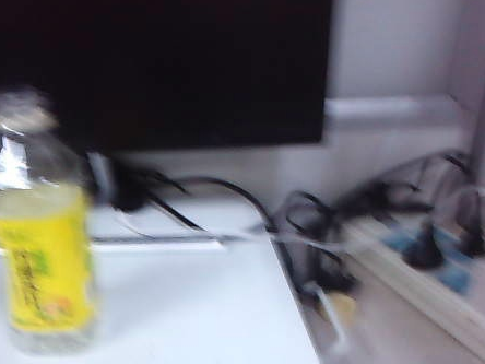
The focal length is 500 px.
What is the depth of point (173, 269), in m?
0.433
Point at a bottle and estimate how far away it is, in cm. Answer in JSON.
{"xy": [30, 192], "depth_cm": 28.2}
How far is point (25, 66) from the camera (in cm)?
45.9
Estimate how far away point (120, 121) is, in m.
0.477
